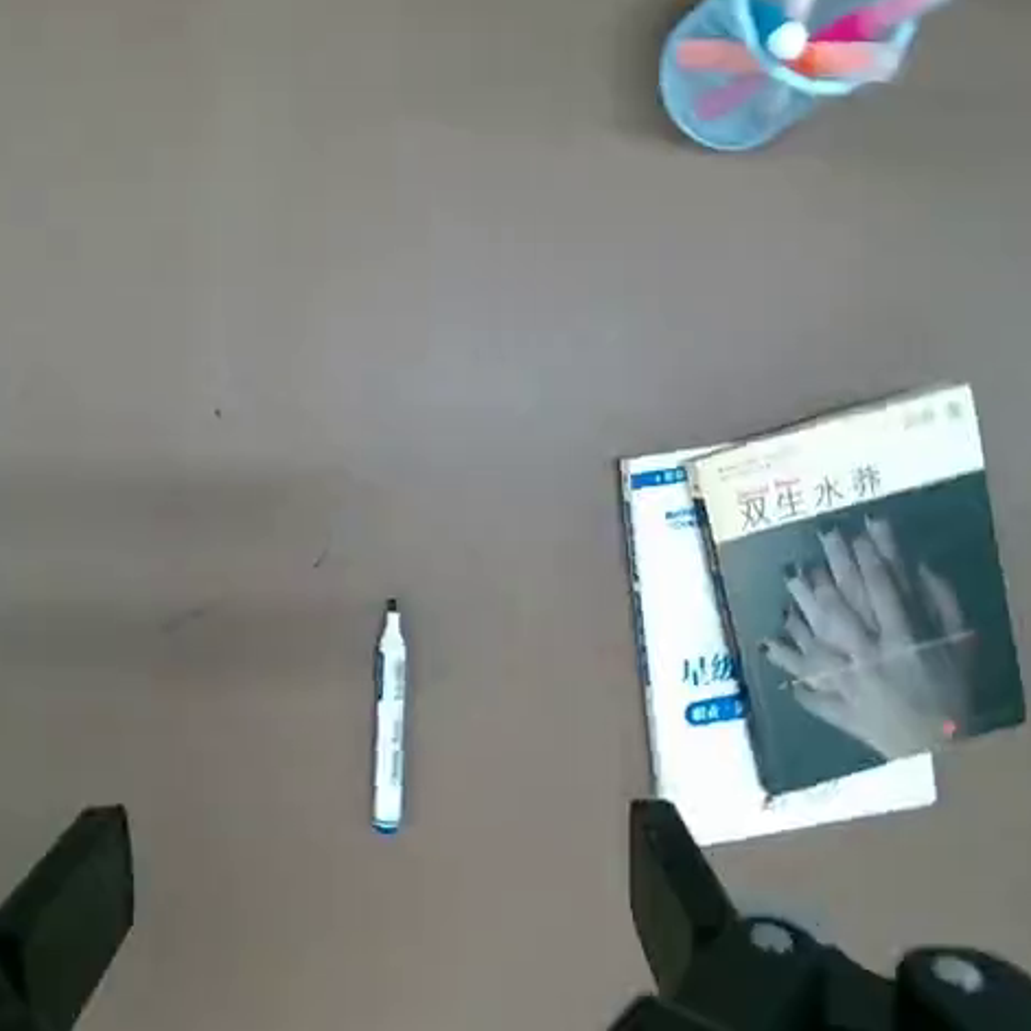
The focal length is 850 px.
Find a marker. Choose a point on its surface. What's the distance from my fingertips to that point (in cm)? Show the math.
Where the fingertips would meet: pixel (387, 806), depth ≈ 15.6 cm
Marker: pixel (390, 730), depth ≈ 48.9 cm
Ahead = object depth − fingertip depth = 48.9 − 15.6 = 33.3 cm
Right of the fingertips ≈ -1.7 cm
Down from the fingertips ≈ 7.3 cm
Total distance = √(ahead² + right² + down²) = √(33.3² + (-1.7)² + 7.3²) = 34.1 cm
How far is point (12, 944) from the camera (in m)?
0.106
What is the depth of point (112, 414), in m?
0.468
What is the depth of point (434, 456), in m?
0.487
